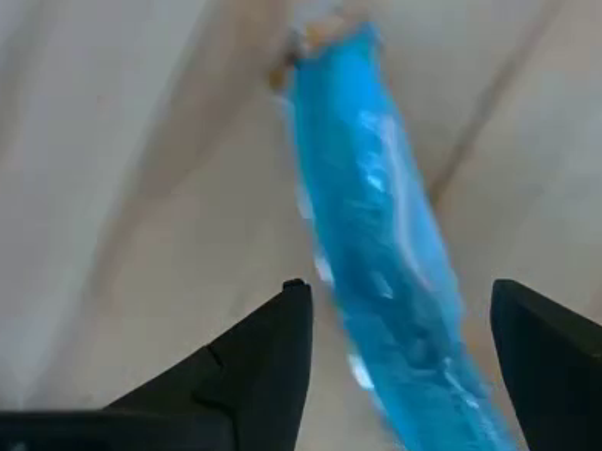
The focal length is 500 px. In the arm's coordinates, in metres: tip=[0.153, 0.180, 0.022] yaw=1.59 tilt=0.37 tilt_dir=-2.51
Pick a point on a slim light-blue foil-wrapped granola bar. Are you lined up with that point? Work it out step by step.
Slim light-blue foil-wrapped granola bar: at (391, 294)
Where the gripper would land: (420, 294)
Gap right in the image ≈ -0.007 m
Gap up in the image ≈ -0.001 m
Image right, in the arm's axes = (cos(yaw), sin(yaw)) = (cos(1.59), sin(1.59)) = (-0.019, 1.000)
Image up, in the arm's axes = (-sin(yaw), cos(yaw)) = (-1.000, -0.019)
Move = gap right * image right + gap up * image up = -0.007 * (-0.019, 1.000) + (-0.001) * (-1.000, -0.019) = (0.001, -0.007) m
New position = tip + move = (0.153, 0.180) + (0.001, -0.007) = (0.154, 0.173) m
Length of the move = sqrt(0.001^2 + (-0.007)^2) = 0.007 m
Lined up (within 0.02 m)? 0.007 < 0.02, so yes
